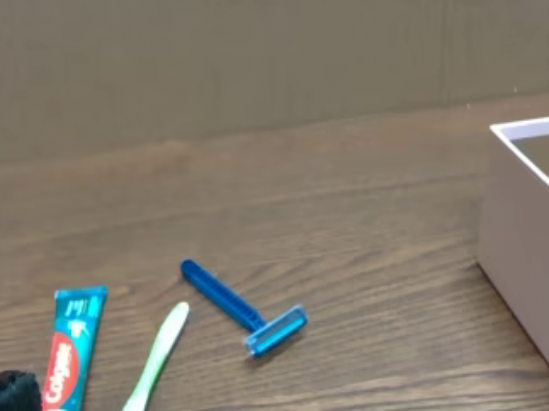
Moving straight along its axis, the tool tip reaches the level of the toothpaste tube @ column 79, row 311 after 222 mm.
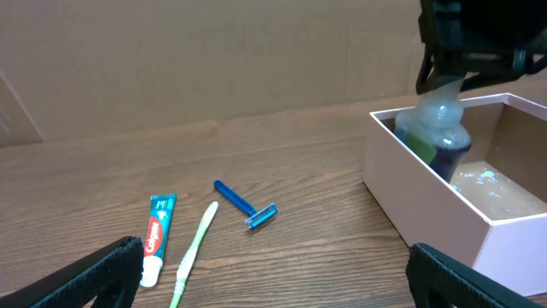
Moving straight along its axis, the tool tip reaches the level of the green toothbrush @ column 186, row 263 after 138 mm.
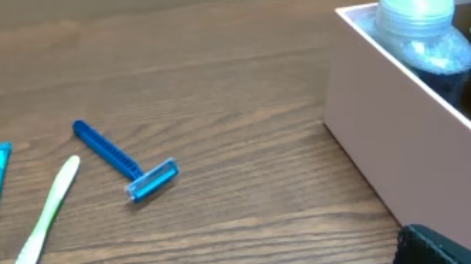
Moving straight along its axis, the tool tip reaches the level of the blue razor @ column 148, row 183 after 187 mm.
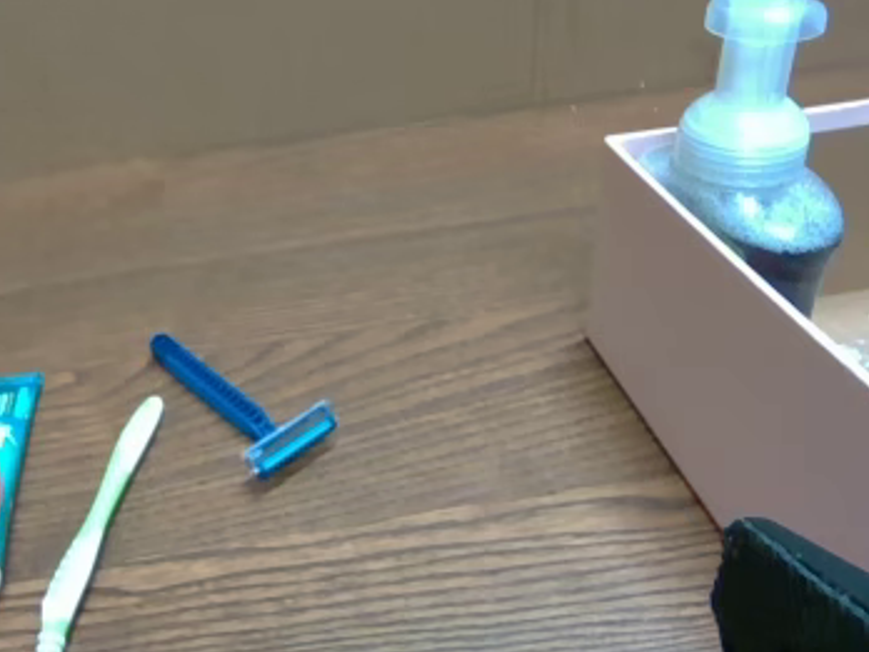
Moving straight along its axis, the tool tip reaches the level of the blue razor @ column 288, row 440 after 191 mm.
